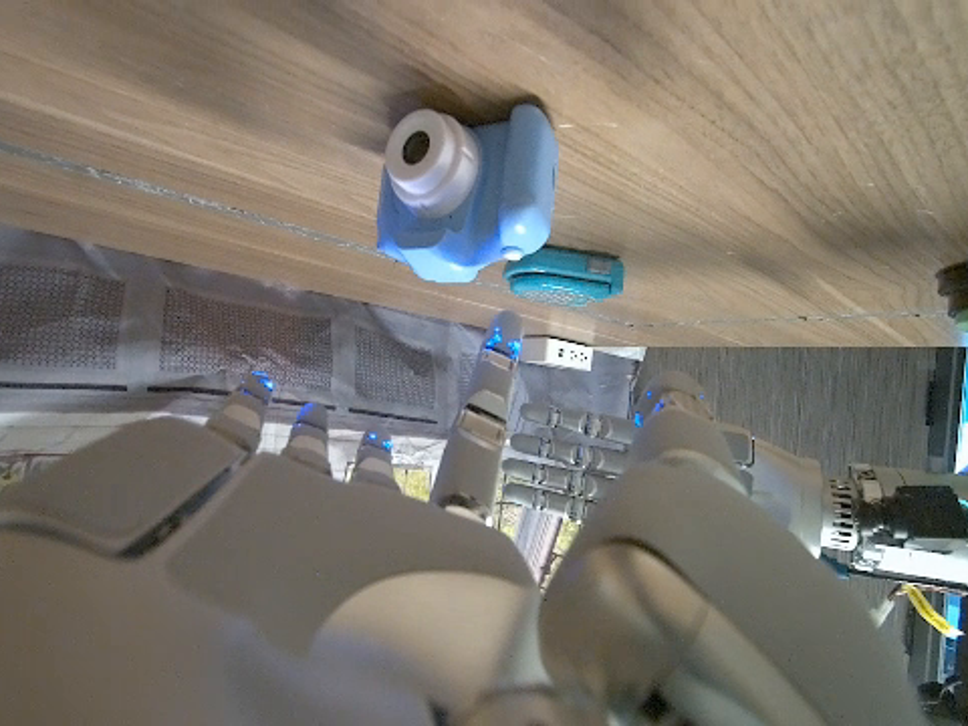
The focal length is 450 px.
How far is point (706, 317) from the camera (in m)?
0.521
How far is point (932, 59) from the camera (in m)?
0.134
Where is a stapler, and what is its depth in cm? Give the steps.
Position in the image: (563, 277)
Opposite edges: (507, 268), (621, 285)
Size in pixels = sqrt((621 - 507)^2 + (285 - 268)^2) = 115 px
Real size: about 8.7 cm
Depth = focal length * real size / size in pixels = 450 * 8.7 / 115 = 34.0 cm
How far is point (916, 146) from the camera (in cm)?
17.5
